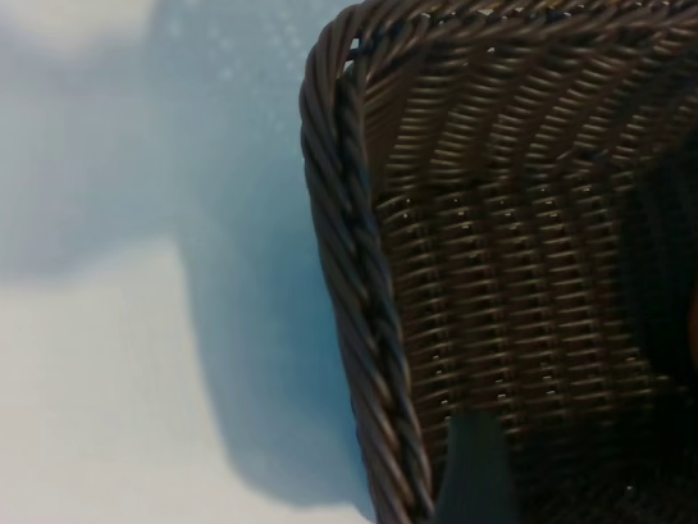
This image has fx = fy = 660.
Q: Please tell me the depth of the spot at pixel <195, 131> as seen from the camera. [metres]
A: 0.195 m.
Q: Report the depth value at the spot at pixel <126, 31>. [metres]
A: 0.189 m.
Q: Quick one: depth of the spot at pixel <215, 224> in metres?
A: 0.196 m.
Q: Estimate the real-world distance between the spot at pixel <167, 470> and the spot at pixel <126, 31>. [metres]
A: 0.126 m.
